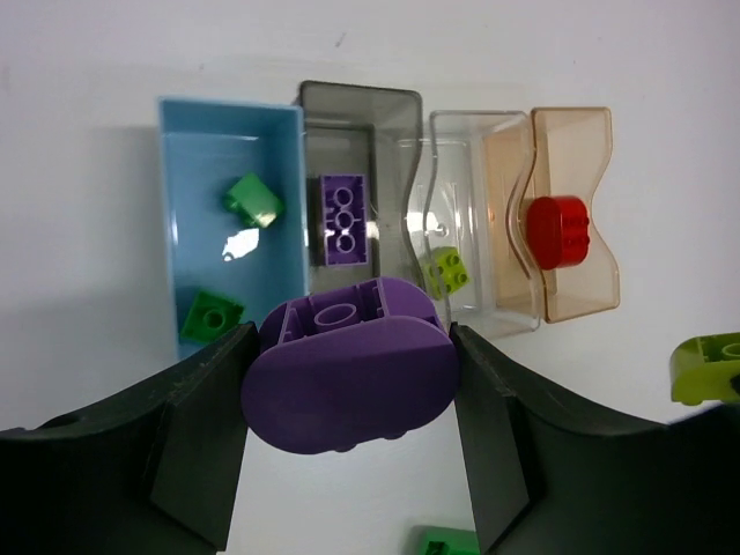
depth to the red brick @ [559, 230] (cm): 37.4
d(the rounded purple brick @ [347, 376], the yellow-green brick @ [449, 272]) (cm): 24.4
the red brick @ [559, 230] / the spot at pixel [333, 349] distance (cm): 30.9
measured depth of the spot at pixel [305, 343] (cm): 11.7
the yellow-green brick @ [449, 272] camera distance (cm): 35.3
the spot at pixel [587, 374] to the spot at pixel [249, 274] dist (cm): 34.4
the spot at pixel [565, 222] compared to the rounded purple brick @ [347, 376], nearer: rounded purple brick @ [347, 376]
the spot at pixel [587, 374] z distance from camera (cm): 45.0
